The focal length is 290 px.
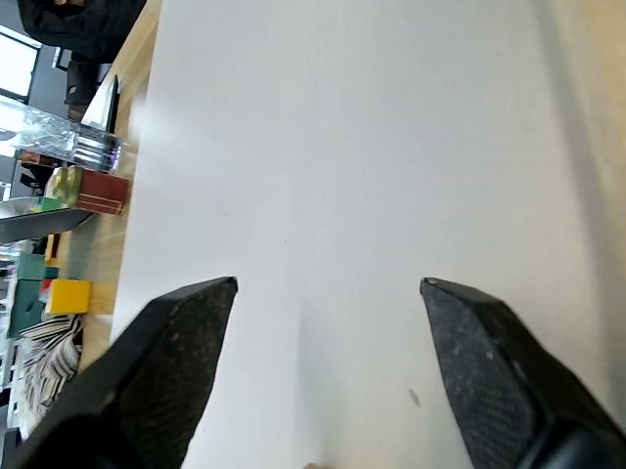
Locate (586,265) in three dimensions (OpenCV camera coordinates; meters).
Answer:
(0.074, 0.002, 0.082)

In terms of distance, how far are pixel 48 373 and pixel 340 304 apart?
1.973 feet

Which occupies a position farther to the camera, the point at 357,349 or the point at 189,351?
the point at 357,349

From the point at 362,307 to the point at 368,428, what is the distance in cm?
4.6

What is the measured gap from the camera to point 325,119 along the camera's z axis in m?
0.157

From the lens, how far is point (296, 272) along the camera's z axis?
0.500 feet

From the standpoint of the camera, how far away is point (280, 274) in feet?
0.524

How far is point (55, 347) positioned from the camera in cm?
48.4

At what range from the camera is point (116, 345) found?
0.056 meters

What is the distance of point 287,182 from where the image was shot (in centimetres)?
16.8

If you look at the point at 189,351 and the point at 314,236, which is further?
the point at 314,236

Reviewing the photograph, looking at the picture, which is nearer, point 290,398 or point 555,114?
point 555,114

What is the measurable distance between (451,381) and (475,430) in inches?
0.48

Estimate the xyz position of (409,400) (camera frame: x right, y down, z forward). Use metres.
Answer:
(0.031, 0.050, 0.104)

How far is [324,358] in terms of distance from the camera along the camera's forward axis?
0.132m

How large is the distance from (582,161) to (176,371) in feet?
0.397

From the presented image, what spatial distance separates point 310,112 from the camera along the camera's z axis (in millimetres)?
165

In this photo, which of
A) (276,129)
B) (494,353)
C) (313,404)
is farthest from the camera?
(276,129)

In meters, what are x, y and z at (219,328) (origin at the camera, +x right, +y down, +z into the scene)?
(-0.029, 0.020, 0.084)

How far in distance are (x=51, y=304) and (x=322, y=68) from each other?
0.557 metres

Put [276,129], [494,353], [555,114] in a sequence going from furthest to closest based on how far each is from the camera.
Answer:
[276,129] → [555,114] → [494,353]

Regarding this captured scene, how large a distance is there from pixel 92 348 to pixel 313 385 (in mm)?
445

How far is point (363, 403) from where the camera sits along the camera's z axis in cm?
11.7
